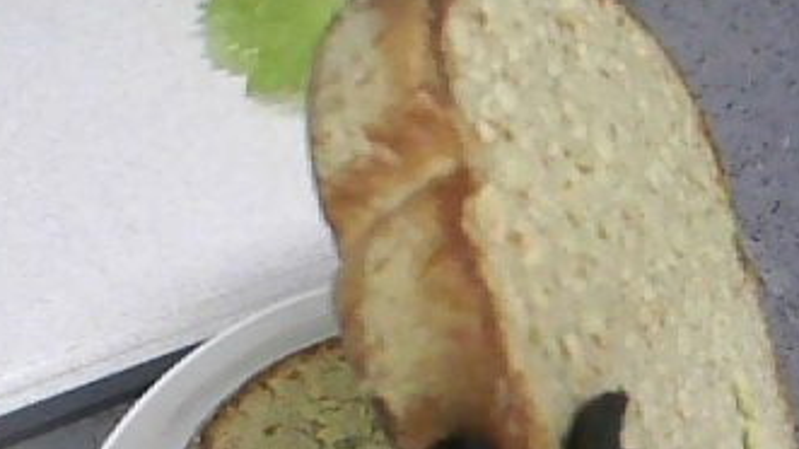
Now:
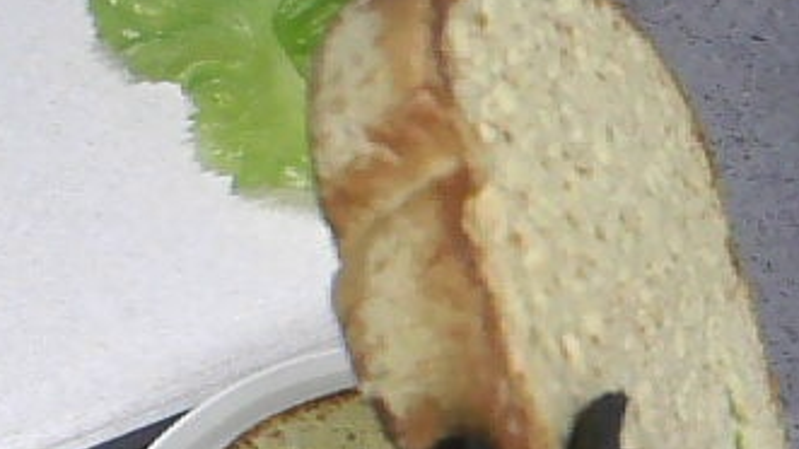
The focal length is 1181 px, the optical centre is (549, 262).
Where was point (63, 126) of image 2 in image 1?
[57, 12]
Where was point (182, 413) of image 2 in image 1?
[190, 348]
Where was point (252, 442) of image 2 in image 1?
[267, 385]
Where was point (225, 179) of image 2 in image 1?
[239, 79]
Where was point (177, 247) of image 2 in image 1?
[185, 156]
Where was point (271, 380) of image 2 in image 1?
[290, 314]
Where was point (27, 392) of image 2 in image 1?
[14, 318]
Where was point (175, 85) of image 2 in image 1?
out of view
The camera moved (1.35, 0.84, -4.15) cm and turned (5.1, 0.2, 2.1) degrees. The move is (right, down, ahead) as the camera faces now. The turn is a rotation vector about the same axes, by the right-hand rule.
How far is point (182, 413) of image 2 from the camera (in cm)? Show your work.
Same point in image 1: (190, 348)
Lens distortion: small
Without the rotation = (190, 348) rotated by (-5.1, -0.2, -2.1) degrees = (187, 468)
Disparity in y = 468 - 413 = 55 px
Pixels from centre = 468 - 262 = 206 px
Depth = (focal length · move down - pixels from centre · move ahead) / disparity = (1181 · 0.84 - 206 · (-4.15)) / 55 = (992.04 - (-854.9)) / 55 = 1846.94 / 55 = 33.6 cm
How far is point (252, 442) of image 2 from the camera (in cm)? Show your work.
Same point in image 1: (267, 385)
Lens distortion: small
Without the rotation = (267, 385) rotated by (-5.1, -0.2, -2.1) degrees = (265, 503)
Disparity in y = 503 - 442 = 61 px
Pixels from centre = 503 - 262 = 241 px
Depth = (focal length · move down - pixels from centre · move ahead) / disparity = (1181 · 0.84 - 241 · (-4.15)) / 61 = (992.04 - (-1000.15)) / 61 = 1992.19 / 61 = 32.7 cm
